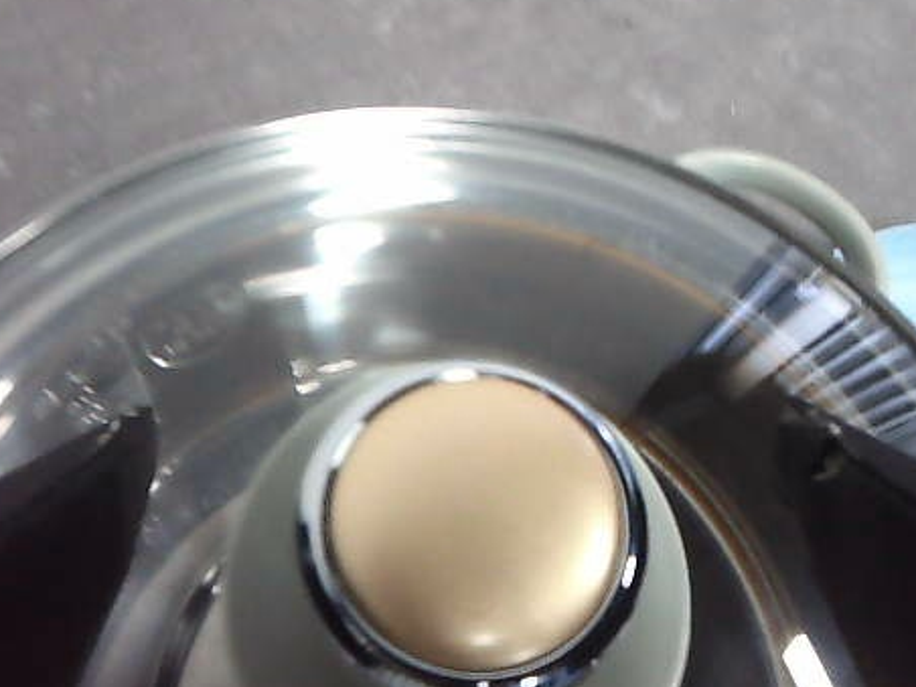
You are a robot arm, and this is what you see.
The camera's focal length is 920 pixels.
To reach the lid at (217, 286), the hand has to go left.
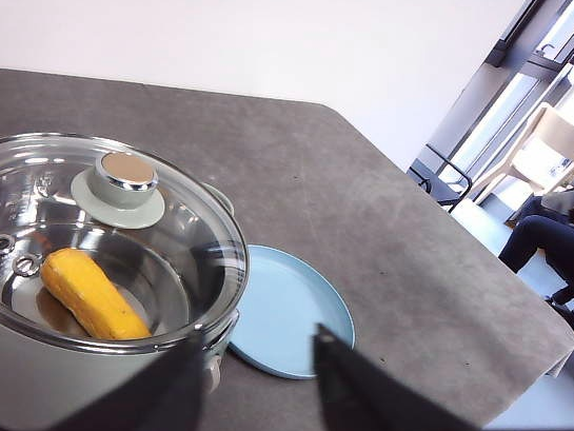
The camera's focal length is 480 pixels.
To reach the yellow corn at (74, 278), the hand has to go left.
